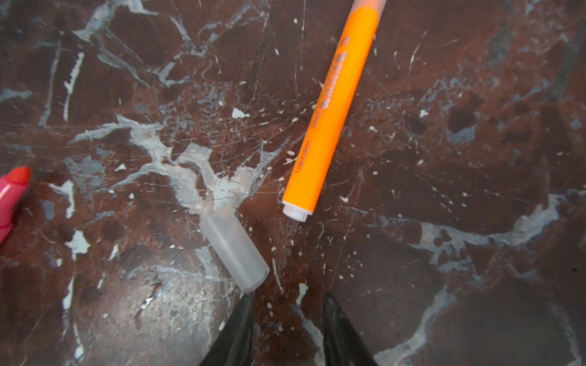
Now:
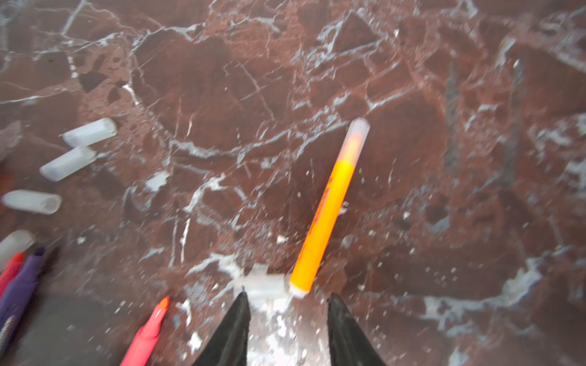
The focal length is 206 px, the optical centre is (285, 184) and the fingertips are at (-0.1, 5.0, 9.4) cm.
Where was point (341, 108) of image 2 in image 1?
out of view
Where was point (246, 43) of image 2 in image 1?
out of view
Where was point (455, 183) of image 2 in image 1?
[494, 83]
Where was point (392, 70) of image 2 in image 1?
out of view
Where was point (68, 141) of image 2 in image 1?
out of view
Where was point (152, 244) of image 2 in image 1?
[8, 82]
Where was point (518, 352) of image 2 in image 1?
[512, 297]
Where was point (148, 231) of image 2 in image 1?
[2, 57]
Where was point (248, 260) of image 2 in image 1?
[181, 137]
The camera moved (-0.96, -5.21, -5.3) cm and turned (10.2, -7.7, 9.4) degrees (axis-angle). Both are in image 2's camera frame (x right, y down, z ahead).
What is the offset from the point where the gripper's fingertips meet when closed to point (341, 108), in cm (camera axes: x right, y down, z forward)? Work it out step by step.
Same point in image 1: out of view, so can't triangulate
Estimated depth ≈ 18.2 cm
Right of the camera ≈ 4.9 cm
Down from the camera ≈ -6.3 cm
Offset = (right, down, depth) − fingertips = (4.9, -6.3, 18.2) − (-0.1, 5.0, 9.4) = (5.0, -11.3, 8.8) cm
Would the fingertips close on that exact spot? no
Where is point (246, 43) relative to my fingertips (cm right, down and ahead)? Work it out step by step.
Same point in image 1: out of view, so can't triangulate
Estimated depth ≈ 20.3 cm
Right of the camera ≈ -3.8 cm
Down from the camera ≈ -13.0 cm
Offset = (right, down, depth) − fingertips = (-3.8, -13.0, 20.3) − (-0.1, 5.0, 9.4) = (-3.7, -18.0, 10.9) cm
Would the fingertips close on that exact spot? no
